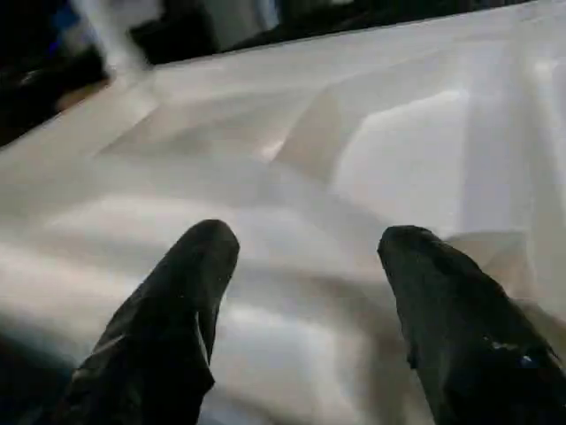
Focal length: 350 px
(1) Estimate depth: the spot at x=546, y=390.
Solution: 5 cm
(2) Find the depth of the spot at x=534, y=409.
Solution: 5 cm
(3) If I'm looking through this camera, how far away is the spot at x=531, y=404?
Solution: 5 cm
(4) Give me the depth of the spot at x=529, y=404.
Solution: 5 cm
